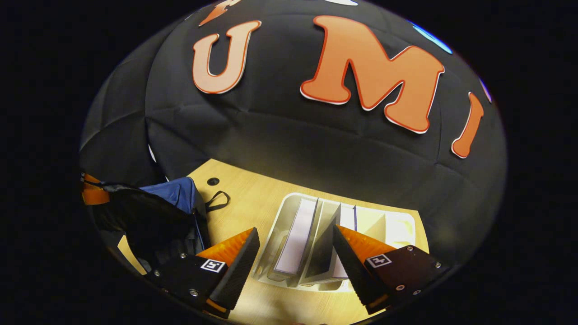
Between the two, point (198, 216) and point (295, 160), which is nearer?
point (198, 216)

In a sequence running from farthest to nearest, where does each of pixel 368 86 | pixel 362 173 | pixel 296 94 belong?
pixel 362 173 > pixel 296 94 > pixel 368 86

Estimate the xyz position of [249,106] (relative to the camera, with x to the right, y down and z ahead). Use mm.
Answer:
(-121, -199, 376)

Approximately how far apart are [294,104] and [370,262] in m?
0.378

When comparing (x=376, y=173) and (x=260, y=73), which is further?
(x=376, y=173)

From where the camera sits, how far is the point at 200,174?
0.549 metres

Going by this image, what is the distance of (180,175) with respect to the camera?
1.761ft

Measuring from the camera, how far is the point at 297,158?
0.461 m

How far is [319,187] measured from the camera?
1.709 feet

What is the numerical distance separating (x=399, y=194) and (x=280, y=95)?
0.566 m

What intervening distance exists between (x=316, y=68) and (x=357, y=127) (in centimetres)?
19.7

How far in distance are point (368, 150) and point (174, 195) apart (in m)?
0.556

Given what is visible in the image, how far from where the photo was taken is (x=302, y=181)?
53.8 cm

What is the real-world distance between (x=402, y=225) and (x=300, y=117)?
0.413 m

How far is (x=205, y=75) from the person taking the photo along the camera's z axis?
310 millimetres

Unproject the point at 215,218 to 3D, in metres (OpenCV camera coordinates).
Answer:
(-0.243, 0.195, 0.395)

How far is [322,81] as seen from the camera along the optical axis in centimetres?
27.5

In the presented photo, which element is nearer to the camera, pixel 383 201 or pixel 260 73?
pixel 260 73

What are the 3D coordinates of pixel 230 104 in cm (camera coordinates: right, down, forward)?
(-18.8, -22.1, 38.3)

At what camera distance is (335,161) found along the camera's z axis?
0.422 m

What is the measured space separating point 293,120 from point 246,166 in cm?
31.4

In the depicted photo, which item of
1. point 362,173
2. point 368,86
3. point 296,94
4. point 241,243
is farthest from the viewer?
point 362,173

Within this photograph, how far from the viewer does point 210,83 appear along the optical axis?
33.0cm
